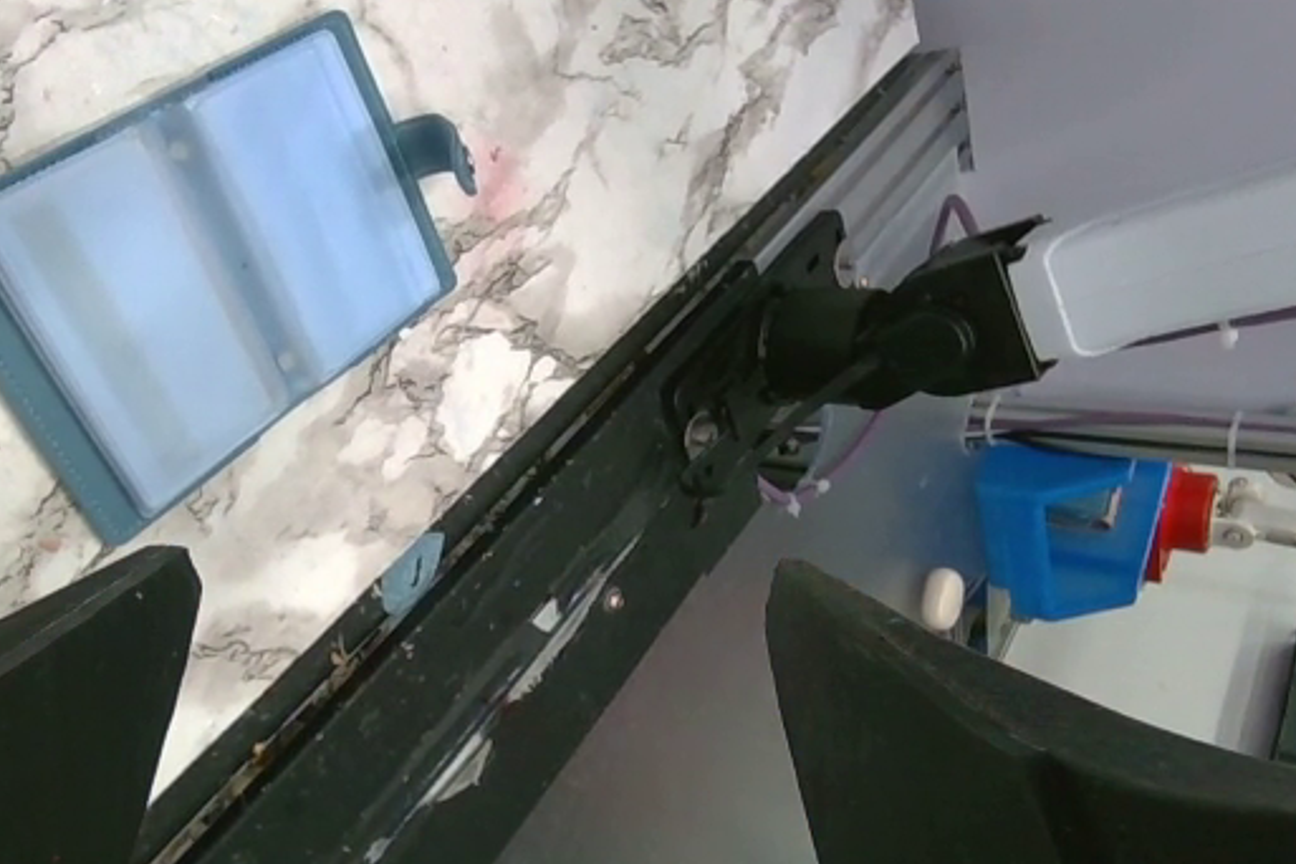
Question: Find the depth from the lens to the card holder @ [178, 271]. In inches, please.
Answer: 11.3 inches

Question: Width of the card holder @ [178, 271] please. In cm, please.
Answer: 10.1 centimetres

